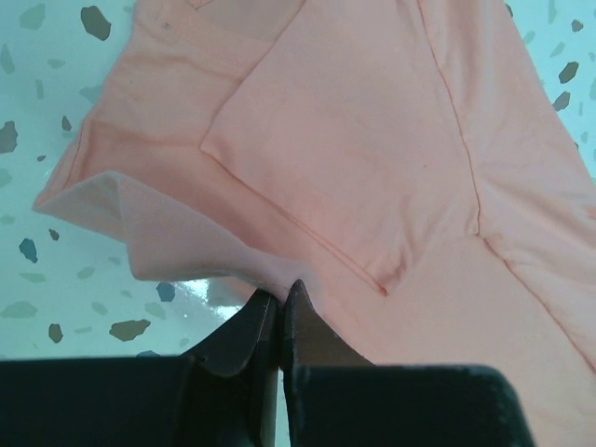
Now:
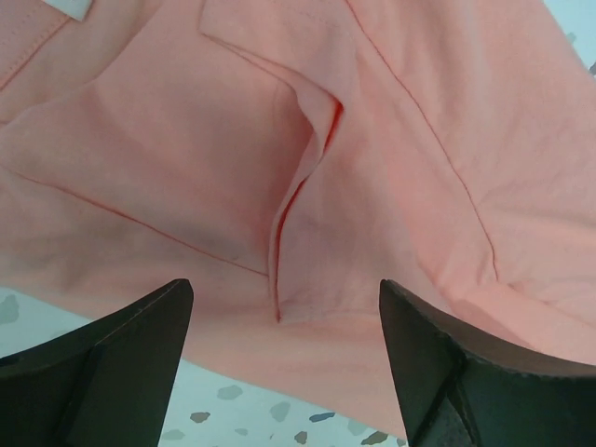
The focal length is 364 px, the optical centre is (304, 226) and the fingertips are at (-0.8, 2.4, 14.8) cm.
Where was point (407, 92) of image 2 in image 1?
[443, 81]
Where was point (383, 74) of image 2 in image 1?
[431, 65]
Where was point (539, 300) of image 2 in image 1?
[504, 259]
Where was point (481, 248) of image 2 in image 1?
[472, 202]
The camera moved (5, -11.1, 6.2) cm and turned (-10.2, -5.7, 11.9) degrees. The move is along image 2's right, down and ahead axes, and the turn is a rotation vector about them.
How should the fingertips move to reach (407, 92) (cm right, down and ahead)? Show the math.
In image 1: (443, 81)
Lens distortion: small
Corrected for the turn = (443, 81) rotated by (10.2, 5.7, -11.9) degrees = (457, -44)
Disparity in y = -44 - 92 = -136 px
Pixels from centre = -44 - 226 = -270 px
Depth = (focal length * move down - pixels from centre * move ahead) / disparity = (364 * (-11.1) - (-270) * 6.2) / (-136) = (-4040.4 - (-1674)) / (-136) = -2366.4 / (-136) = 17.4 cm
Right of the camera = (x - centre x) * depth / focal length = (407 - 304) * 17.4 / 364 = 4.9 cm
Down from the camera = (y - centre y) * depth / focal length = (92 - 226) * 17.4 / 364 = -6.4 cm
From the fingertips = (right, down, depth) - fingertips = (4.9, -6.4, 17.4) - (-0.8, 2.4, 14.8) = (5.7, -8.8, 2.6) cm
Between the fingers? no
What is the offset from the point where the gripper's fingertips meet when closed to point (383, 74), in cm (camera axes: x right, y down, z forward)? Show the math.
In image 1: (431, 65)
Lens distortion: small
Corrected for the turn = (431, 65) rotated by (10.2, 5.7, -11.9) degrees = (441, -60)
Disparity in y = -60 - 74 = -134 px
Pixels from centre = -60 - 226 = -286 px
Depth = (focal length * move down - pixels from centre * move ahead) / disparity = (364 * (-11.1) - (-286) * 6.2) / (-134) = (-4040.4 - (-1773.2)) / (-134) = -2267.2 / (-134) = 16.9 cm
Right of the camera = (x - centre x) * depth / focal length = (383 - 304) * 16.9 / 364 = 3.7 cm
Down from the camera = (y - centre y) * depth / focal length = (74 - 226) * 16.9 / 364 = -7.1 cm
From the fingertips = (right, down, depth) - fingertips = (3.7, -7.1, 16.9) - (-0.8, 2.4, 14.8) = (4.5, -9.5, 2.1) cm
Between the fingers? no
